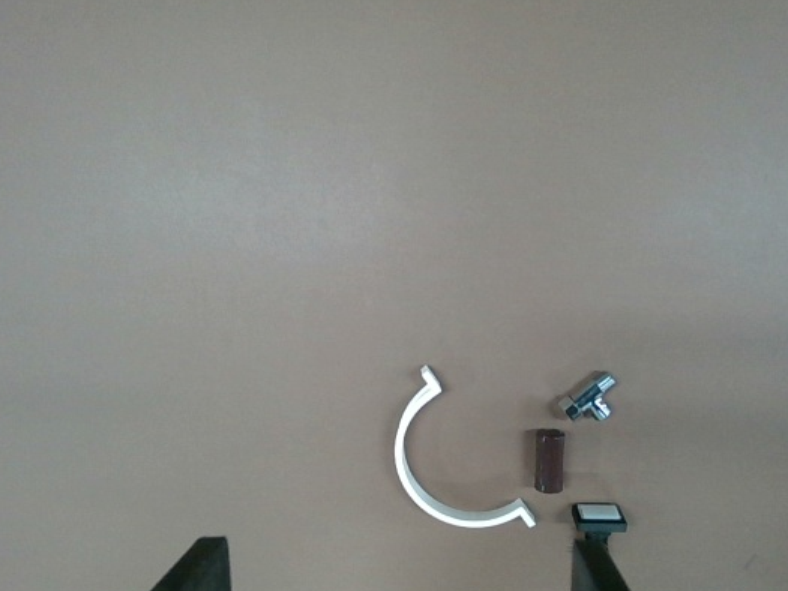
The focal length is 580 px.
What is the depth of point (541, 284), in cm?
58.5
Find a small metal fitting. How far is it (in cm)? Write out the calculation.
Position in the image: (584, 402)
Edge pixels: (570, 419), (616, 382)
Size in the image = sqrt((616 - 570)^2 + (419 - 382)^2) = 59 px
Real size ≈ 5.8 cm
Depth = focal length * real size / size in the image = 580 * 5.8 / 59 = 57.0 cm
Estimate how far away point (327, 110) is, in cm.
56.4
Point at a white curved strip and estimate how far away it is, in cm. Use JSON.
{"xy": [473, 519], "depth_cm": 60.9}
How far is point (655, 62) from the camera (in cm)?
54.7
